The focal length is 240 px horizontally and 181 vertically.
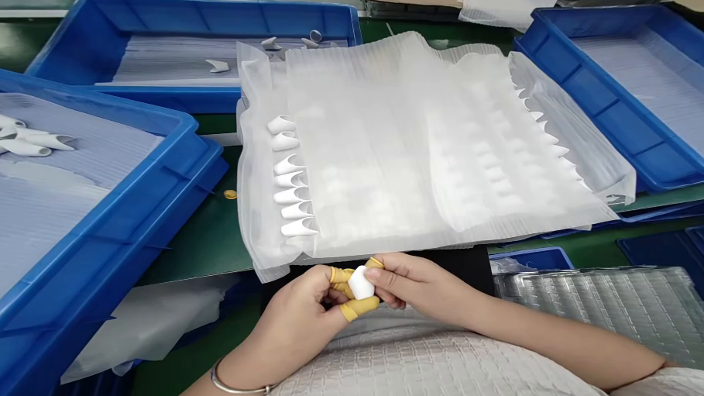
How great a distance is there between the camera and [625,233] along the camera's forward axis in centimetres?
114.6

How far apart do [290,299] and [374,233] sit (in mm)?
130

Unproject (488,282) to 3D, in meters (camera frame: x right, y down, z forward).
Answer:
(0.257, 0.211, 0.412)

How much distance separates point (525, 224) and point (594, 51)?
2.532 feet

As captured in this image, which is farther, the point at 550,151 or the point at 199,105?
the point at 199,105

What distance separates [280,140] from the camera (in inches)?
13.46

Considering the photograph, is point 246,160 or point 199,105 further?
point 199,105

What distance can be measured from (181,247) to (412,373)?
15.83 inches

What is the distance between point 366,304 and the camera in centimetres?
21.6

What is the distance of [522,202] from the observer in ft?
0.937

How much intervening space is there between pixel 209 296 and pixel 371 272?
0.707 m

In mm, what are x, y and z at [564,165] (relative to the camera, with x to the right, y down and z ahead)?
(300, -61, 318)

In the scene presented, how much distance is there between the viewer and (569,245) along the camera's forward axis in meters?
1.184

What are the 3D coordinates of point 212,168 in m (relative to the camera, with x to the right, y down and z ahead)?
(-0.210, -0.056, 0.400)

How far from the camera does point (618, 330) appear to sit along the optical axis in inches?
18.57

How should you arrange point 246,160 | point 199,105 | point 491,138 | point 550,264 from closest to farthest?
point 246,160, point 491,138, point 199,105, point 550,264

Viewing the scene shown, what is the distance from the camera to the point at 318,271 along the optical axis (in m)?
0.218

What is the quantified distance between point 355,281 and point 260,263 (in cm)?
10.2

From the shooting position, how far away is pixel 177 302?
71.2 cm

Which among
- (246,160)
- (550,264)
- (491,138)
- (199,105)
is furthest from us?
(550,264)

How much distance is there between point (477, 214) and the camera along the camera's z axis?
270 millimetres

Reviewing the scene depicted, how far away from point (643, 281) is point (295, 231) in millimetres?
905
